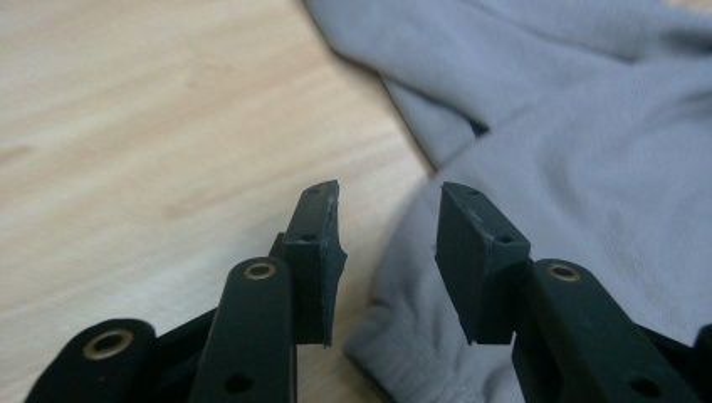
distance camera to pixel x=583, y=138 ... 16.0 centimeters.
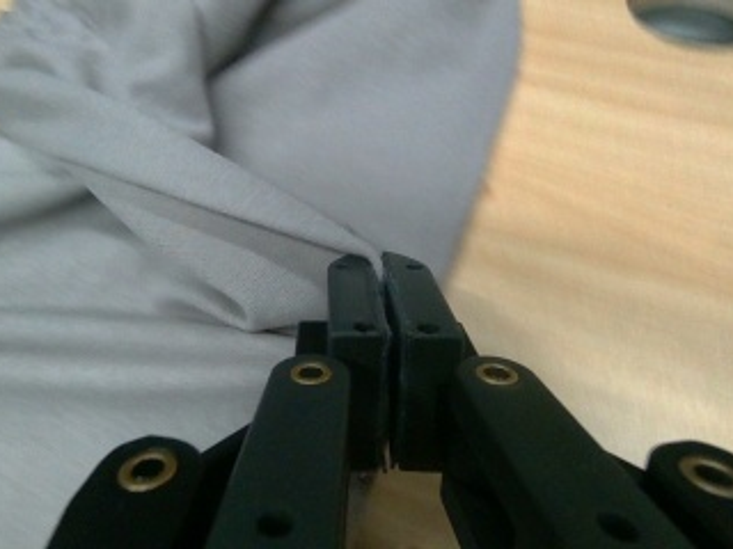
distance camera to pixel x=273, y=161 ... 14.6 centimeters.
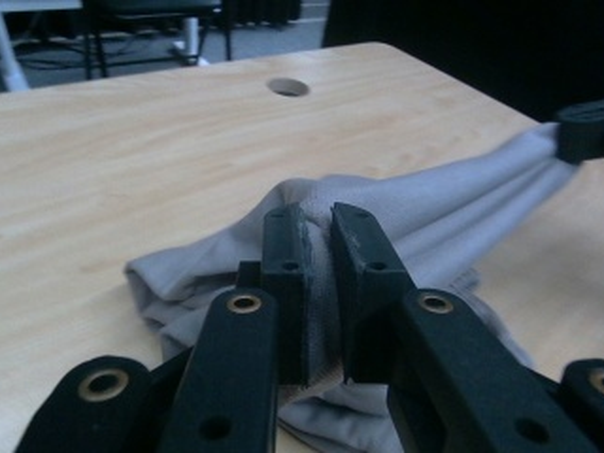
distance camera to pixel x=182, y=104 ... 41.2 centimeters.
